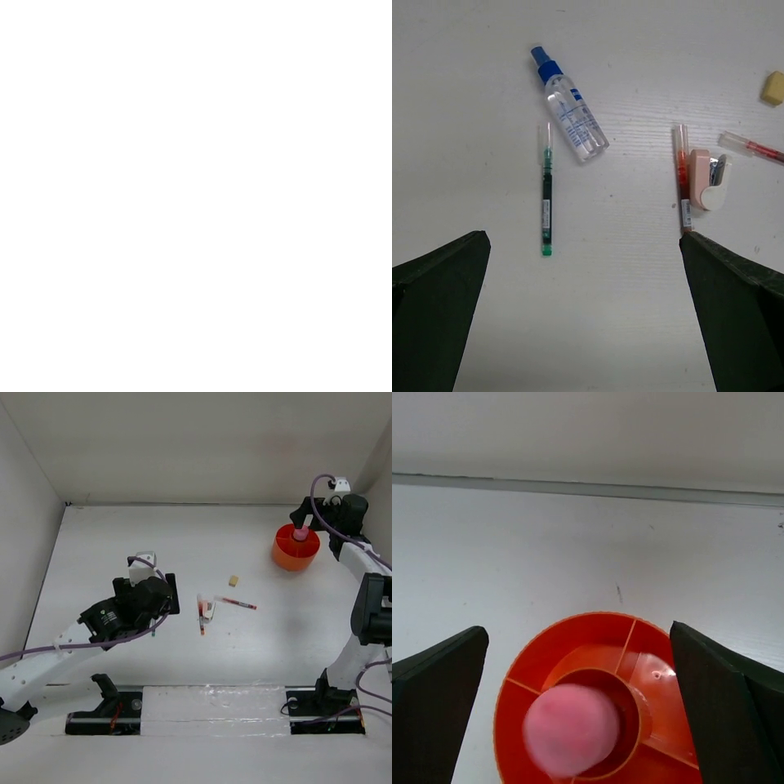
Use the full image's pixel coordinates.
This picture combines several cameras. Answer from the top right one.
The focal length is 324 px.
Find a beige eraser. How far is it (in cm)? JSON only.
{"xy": [777, 87], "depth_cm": 36.5}
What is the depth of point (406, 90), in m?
0.333
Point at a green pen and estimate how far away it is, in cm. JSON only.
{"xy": [546, 194], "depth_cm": 33.5}
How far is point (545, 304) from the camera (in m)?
0.333
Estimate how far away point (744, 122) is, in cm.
36.9
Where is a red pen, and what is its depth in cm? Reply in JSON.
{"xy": [681, 169], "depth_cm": 35.2}
